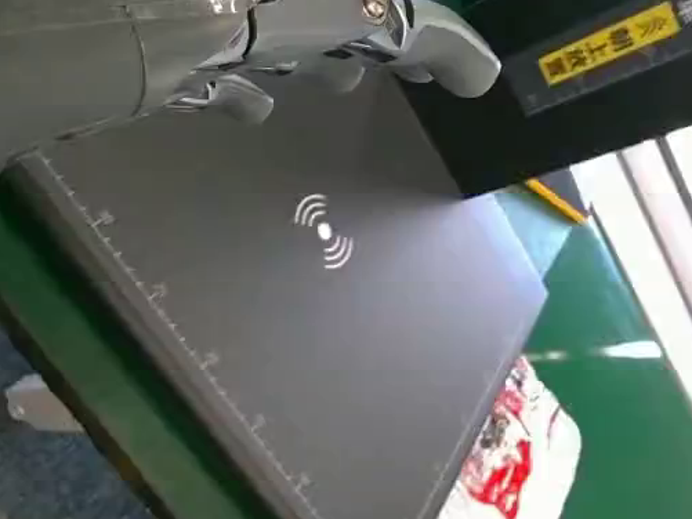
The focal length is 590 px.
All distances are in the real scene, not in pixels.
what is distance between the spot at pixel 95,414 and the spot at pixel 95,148 ~14.7 centimeters.
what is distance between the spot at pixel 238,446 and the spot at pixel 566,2 ~38.1 centimeters.
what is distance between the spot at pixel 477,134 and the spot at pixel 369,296 ~18.3 centimeters.
